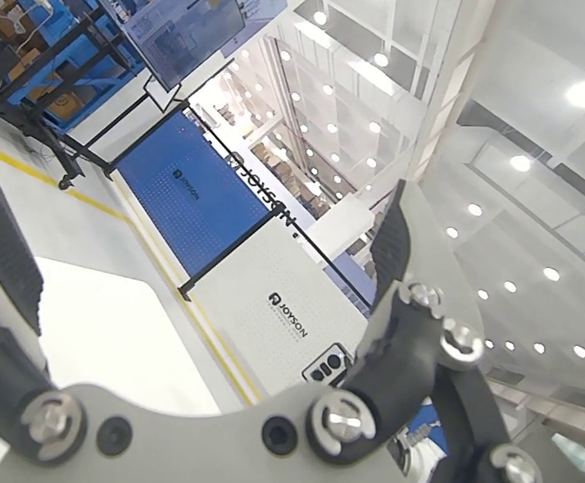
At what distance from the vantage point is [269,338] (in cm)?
333.2

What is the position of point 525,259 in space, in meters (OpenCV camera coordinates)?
(4.263, 0.286, 8.273)

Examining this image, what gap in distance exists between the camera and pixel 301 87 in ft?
25.226

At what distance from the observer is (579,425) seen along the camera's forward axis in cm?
753.8

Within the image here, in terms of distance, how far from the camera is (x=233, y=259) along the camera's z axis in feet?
11.340

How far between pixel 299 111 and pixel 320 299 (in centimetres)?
576.4

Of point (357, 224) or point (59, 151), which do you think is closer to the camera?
point (59, 151)

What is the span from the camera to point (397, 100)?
7.445 meters

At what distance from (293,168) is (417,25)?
3.345 metres

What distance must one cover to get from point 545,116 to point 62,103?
7.443 meters

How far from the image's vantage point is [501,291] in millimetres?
9129

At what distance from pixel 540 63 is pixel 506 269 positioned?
3.964 meters

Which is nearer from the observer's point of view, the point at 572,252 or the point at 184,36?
the point at 184,36

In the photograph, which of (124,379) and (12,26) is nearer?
(124,379)

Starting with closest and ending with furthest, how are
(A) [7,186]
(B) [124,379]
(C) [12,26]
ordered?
(B) [124,379]
(A) [7,186]
(C) [12,26]

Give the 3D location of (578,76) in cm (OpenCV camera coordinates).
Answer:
(433.5, -246.9, 628.8)

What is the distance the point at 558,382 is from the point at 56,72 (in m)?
10.355

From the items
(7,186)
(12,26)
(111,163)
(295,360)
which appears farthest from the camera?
(111,163)

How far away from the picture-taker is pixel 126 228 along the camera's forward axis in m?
3.185

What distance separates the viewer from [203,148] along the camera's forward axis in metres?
3.635

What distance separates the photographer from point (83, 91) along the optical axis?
9.080 ft

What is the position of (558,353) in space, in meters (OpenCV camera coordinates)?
(4.982, 2.074, 8.764)

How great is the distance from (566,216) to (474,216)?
158.3cm
